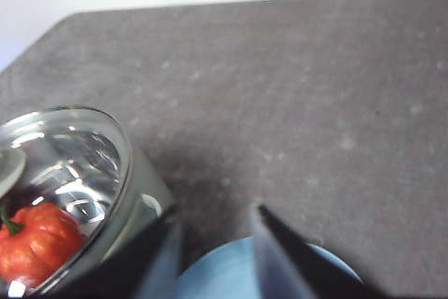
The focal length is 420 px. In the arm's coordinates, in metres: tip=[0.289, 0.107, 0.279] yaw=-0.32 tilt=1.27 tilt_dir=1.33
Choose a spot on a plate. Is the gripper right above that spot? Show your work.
Plate: at (214, 289)
Where the gripper would land: below the picture
Error right in the picture ≈ -0.068 m
Error up in the picture ≈ 0.131 m
Picture right, in the arm's axes = (cos(yaw), sin(yaw)) = (cos(-0.32), sin(-0.32)) = (0.949, -0.315)
Picture up, in the arm's axes = (-sin(yaw), cos(yaw)) = (0.315, 0.949)
Move = error right × picture right + error up × picture up = -0.068 × (0.949, -0.315) + 0.131 × (0.315, 0.949) = (-0.023, 0.146) m
Target = tip + move = (0.289, 0.107) + (-0.023, 0.146) = (0.266, 0.253) m
Distance to move = √((-0.023)² + 0.146²) = 0.148 m
Lined up (within 0.02 m)? 0.148 ≥ 0.02, so no
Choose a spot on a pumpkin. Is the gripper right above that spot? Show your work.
Pumpkin: at (36, 241)
Where the gripper would land: below the picture
Error right in the picture ≈ -0.209 m
Error up in the picture ≈ 0.147 m
Picture right, in the arm's axes = (cos(yaw), sin(yaw)) = (cos(-0.32), sin(-0.32)) = (0.949, -0.315)
Picture up, in the arm's axes = (-sin(yaw), cos(yaw)) = (0.315, 0.949)
Move = error right × picture right + error up × picture up = -0.209 × (0.949, -0.315) + 0.147 × (0.315, 0.949) = (-0.152, 0.205) m
Target = tip + move = (0.289, 0.107) + (-0.152, 0.205) = (0.137, 0.312) m
Distance to move = √((-0.152)² + 0.205²) = 0.255 m
Lined up (within 0.02 m)? 0.255 ≥ 0.02, so no
